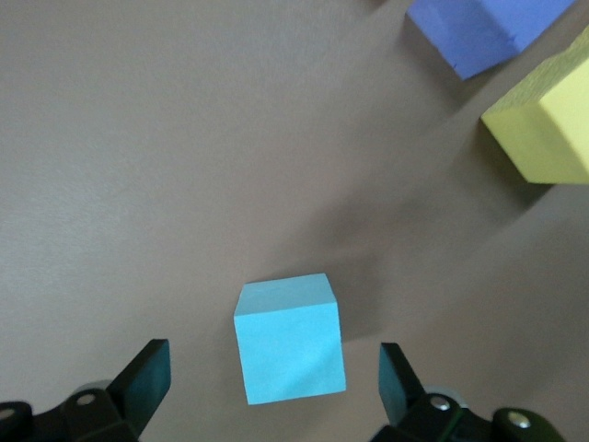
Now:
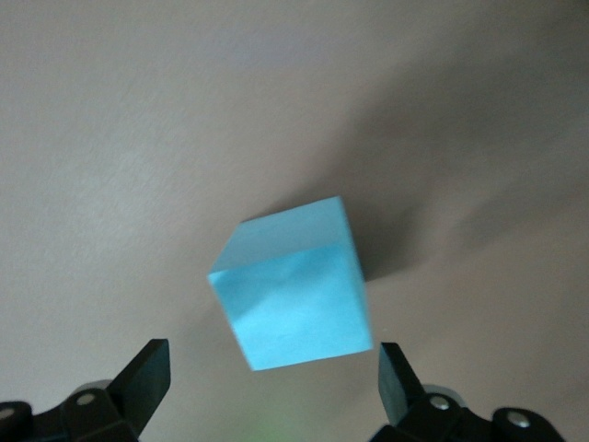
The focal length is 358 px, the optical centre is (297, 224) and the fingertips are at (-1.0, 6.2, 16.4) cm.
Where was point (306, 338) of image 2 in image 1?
[297, 377]
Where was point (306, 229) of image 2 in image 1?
[306, 293]
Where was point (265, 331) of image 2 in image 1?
[266, 369]
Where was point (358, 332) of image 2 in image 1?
[337, 375]
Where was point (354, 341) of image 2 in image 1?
[334, 382]
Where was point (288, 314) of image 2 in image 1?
[287, 356]
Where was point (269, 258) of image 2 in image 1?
[282, 309]
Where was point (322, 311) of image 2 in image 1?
[313, 355]
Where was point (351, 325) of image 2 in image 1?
[333, 369]
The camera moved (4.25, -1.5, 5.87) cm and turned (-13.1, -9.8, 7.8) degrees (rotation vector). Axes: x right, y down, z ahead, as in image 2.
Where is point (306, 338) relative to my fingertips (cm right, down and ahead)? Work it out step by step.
Match in image 1: (297, 377)
Lens distortion: small
Corrected for the turn = (297, 377) rotated by (13.1, 9.8, -7.8) degrees = (371, 284)
Parallax in x = 371 - 306 = 65 px
Pixels from centre = 371 - 297 = 74 px
Depth = (focal length * move right - pixels from centre * move ahead) / parallax = (358 * 4.25 - 74 * 5.87) / 65 = (1521.5 - 434.38) / 65 = 1087.12 / 65 = 16.7 cm
Right of the camera = (x - centre x) * depth / focal length = (306 - 297) * 16.7 / 358 = 0.4 cm
Down from the camera = (y - centre y) * depth / focal length = (338 - 224) * 16.7 / 358 = 5.3 cm
Offset = (right, down, depth) - fingertips = (0.4, 5.3, 16.7) - (-1.0, 6.2, 16.4) = (1.4, -0.9, 0.3) cm
Between the fingers? yes
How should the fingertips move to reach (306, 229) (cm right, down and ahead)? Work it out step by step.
Match in image 1: (306, 293)
Lens distortion: small
Corrected for the turn = (306, 293) rotated by (13.1, 9.8, -7.8) degrees = (371, 205)
Parallax in x = 371 - 306 = 65 px
Pixels from centre = 371 - 297 = 74 px
Depth = (focal length * move right - pixels from centre * move ahead) / parallax = (358 * 4.25 - 74 * 5.87) / 65 = (1521.5 - 434.38) / 65 = 1087.12 / 65 = 16.7 cm
Right of the camera = (x - centre x) * depth / focal length = (306 - 297) * 16.7 / 358 = 0.4 cm
Down from the camera = (y - centre y) * depth / focal length = (229 - 224) * 16.7 / 358 = 0.2 cm
Offset = (right, down, depth) - fingertips = (0.4, 0.2, 16.7) - (-1.0, 6.2, 16.4) = (1.4, -6.0, 0.3) cm
Between the fingers? no
